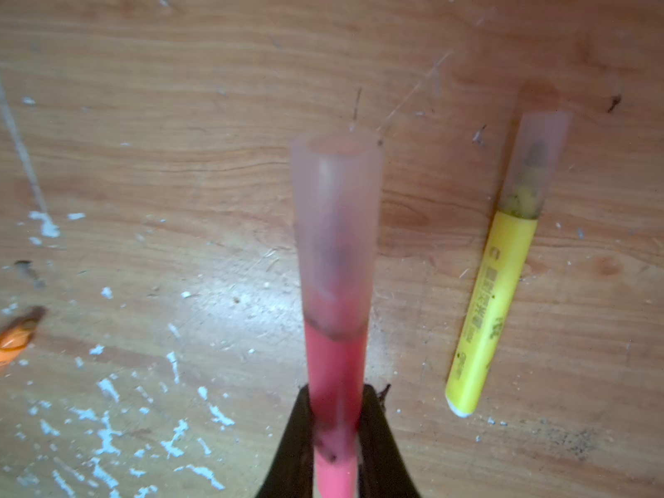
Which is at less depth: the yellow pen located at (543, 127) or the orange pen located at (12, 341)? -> The yellow pen
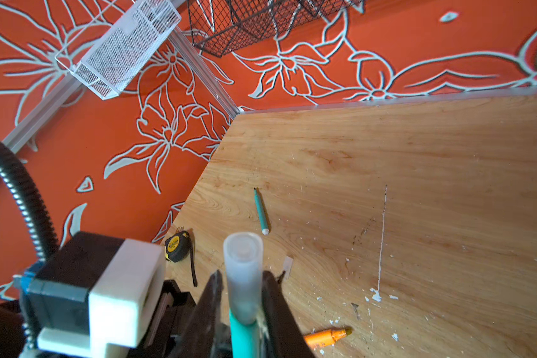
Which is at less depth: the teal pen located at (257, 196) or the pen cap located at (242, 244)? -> The pen cap
